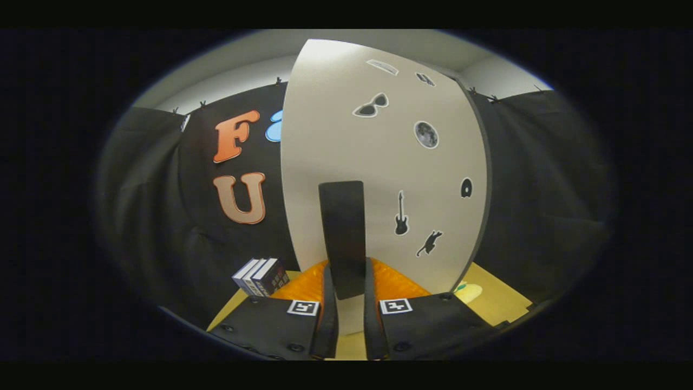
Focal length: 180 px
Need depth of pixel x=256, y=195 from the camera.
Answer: Approximately 73.7cm.
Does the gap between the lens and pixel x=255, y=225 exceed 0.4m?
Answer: yes
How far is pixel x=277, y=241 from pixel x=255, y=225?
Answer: Close to 14.0cm.
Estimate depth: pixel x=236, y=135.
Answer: About 70.2cm from the camera.
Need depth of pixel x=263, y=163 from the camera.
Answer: I'd estimate 71.5cm.
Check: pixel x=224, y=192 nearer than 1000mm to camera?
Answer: yes
